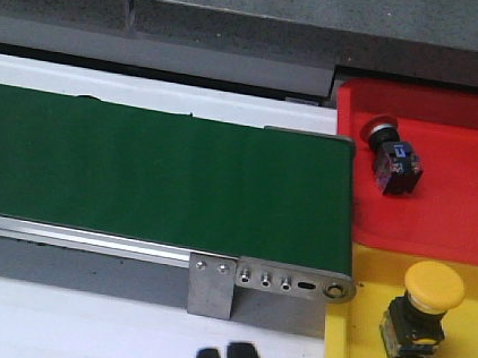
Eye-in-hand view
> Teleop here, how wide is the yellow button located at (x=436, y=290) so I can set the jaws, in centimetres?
3.6 centimetres
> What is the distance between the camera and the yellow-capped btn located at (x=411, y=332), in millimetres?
378 millimetres
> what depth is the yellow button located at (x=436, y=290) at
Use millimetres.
356 millimetres
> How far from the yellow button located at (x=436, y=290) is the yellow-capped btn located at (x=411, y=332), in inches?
1.5 inches
